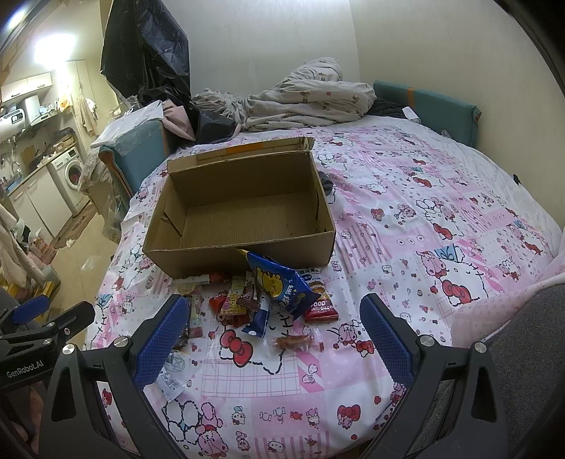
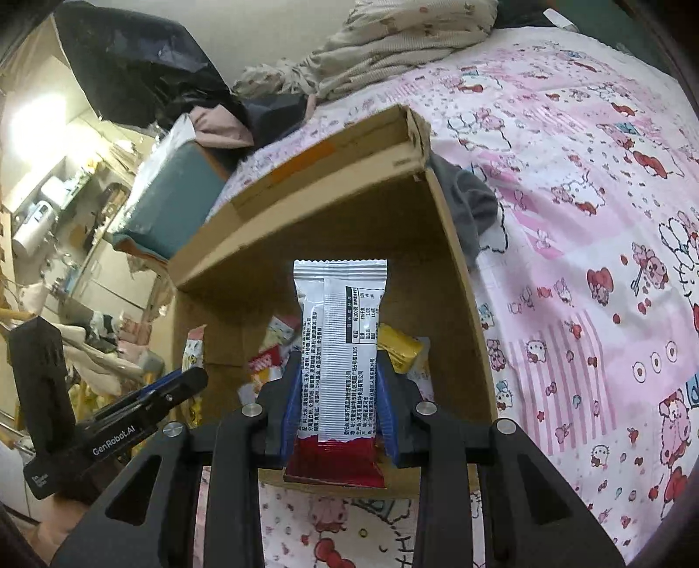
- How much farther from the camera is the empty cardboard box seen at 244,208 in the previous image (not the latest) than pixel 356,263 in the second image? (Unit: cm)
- 31.1 cm.
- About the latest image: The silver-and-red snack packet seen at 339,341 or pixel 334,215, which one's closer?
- The silver-and-red snack packet seen at 339,341.
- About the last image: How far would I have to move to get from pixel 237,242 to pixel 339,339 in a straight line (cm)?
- 15.8 cm.
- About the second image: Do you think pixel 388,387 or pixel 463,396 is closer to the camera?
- Pixel 388,387.
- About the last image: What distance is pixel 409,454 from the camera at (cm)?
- 6.5 cm.
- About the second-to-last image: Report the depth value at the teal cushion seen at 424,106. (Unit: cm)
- 83.7 cm.
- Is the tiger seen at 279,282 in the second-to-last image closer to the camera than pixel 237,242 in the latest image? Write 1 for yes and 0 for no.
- 0
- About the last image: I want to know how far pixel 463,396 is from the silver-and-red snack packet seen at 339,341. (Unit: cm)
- 13.7 cm.
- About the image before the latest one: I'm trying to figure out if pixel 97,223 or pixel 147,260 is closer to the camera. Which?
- Pixel 147,260.
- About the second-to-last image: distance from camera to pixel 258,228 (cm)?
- 41.0 cm.
